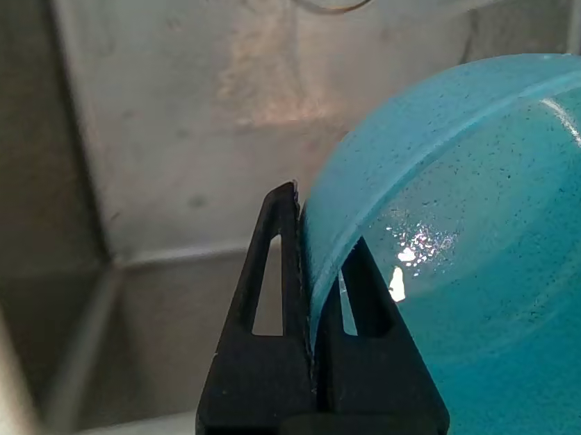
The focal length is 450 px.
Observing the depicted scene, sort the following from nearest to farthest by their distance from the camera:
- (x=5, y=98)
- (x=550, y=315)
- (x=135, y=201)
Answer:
(x=550, y=315) < (x=5, y=98) < (x=135, y=201)

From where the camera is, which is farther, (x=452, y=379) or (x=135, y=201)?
(x=135, y=201)

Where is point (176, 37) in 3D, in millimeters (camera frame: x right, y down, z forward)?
(-96, -152, 373)

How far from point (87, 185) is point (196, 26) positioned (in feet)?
0.545

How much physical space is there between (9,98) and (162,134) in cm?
15.1

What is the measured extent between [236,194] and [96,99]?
15.1cm

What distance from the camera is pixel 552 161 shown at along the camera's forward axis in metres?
0.146

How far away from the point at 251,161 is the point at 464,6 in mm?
246

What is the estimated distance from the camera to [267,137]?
426 mm

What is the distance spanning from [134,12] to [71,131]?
0.362 feet

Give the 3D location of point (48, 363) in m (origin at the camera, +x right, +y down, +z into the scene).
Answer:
(-0.150, 0.091, 0.267)

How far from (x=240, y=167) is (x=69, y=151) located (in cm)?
15.3

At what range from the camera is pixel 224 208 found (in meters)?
0.435

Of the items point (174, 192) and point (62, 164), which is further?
point (174, 192)

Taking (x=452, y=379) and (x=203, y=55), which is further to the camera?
(x=203, y=55)

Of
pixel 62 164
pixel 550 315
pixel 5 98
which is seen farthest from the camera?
pixel 62 164

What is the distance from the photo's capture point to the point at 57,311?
0.948ft

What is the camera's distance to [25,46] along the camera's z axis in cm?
28.5

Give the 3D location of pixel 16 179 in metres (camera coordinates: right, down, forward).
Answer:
(-0.163, -0.023, 0.254)

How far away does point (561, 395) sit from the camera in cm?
14.1

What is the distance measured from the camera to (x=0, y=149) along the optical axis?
9.45 inches

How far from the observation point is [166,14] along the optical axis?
0.365 metres

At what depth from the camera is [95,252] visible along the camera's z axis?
38.6 centimetres
